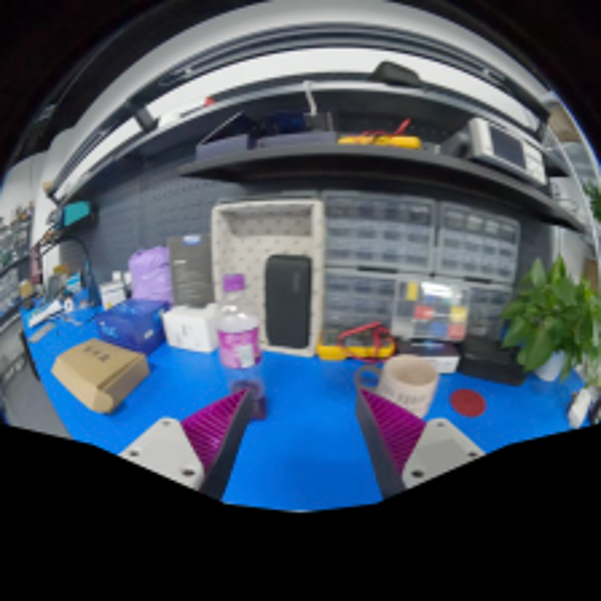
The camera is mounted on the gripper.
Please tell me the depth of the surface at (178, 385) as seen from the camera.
42 cm
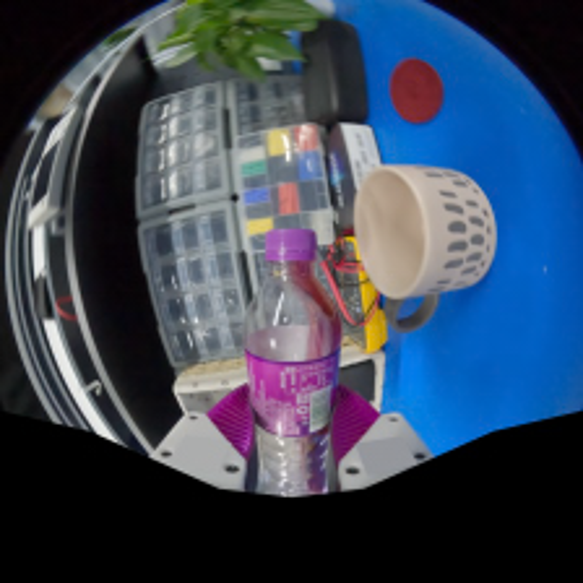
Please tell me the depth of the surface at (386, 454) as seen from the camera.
6 cm
